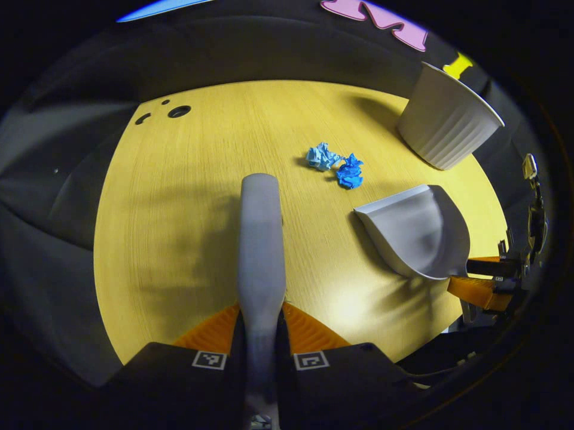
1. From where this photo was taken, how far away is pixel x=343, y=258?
Estimated at 9.2 inches.
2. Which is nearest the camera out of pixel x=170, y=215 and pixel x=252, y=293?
Looks like pixel x=252, y=293.
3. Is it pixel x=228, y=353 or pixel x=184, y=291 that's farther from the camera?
Pixel x=184, y=291 is more distant.
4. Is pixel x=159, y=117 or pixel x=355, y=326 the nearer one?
Looks like pixel x=355, y=326.
